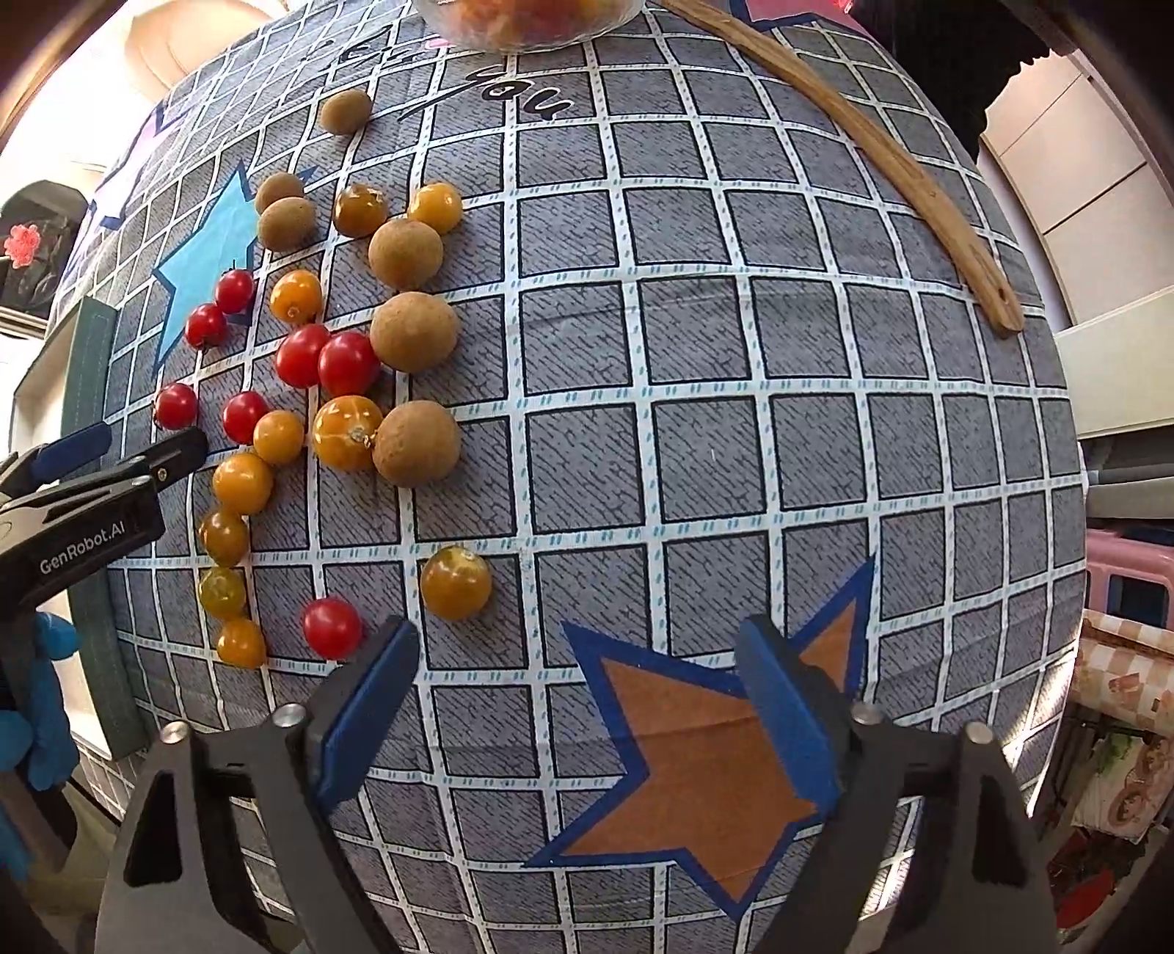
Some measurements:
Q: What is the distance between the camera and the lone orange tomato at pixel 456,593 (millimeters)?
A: 126mm
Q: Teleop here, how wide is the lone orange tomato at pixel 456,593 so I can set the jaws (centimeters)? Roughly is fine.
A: 2cm
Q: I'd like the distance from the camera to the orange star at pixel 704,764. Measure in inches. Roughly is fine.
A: 5in
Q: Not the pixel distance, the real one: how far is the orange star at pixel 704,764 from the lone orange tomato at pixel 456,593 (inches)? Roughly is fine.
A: 4in
